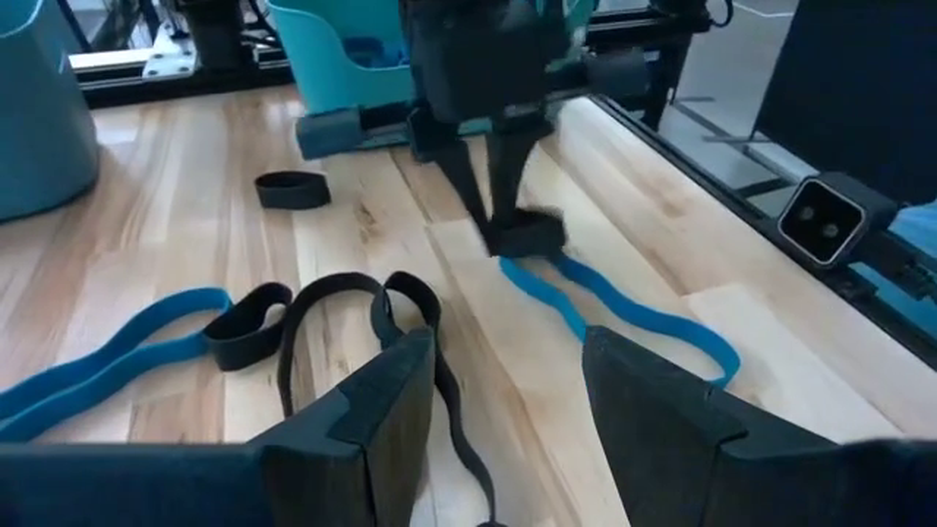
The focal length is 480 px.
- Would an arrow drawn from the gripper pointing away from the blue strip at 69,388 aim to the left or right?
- Right.
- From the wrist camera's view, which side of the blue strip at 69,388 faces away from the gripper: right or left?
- Left.
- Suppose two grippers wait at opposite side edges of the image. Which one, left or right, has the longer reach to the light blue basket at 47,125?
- Right.
